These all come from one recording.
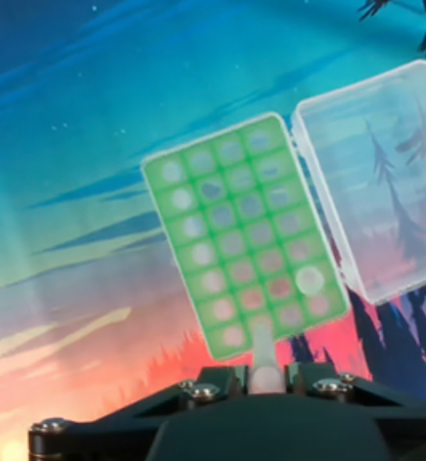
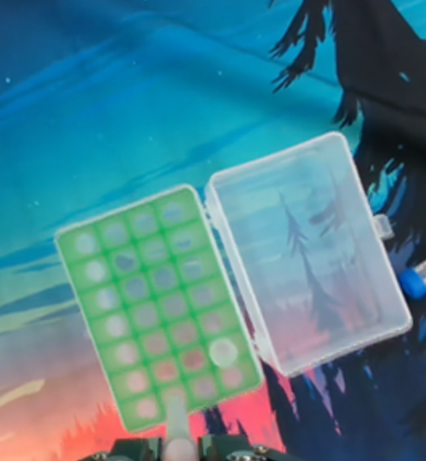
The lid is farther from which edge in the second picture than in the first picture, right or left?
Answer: right
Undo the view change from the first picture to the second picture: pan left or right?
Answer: left
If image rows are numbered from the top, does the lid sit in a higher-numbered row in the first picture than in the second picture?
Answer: no
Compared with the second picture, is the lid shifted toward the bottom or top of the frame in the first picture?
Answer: top
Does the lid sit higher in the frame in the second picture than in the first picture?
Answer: no
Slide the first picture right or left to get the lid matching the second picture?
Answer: left
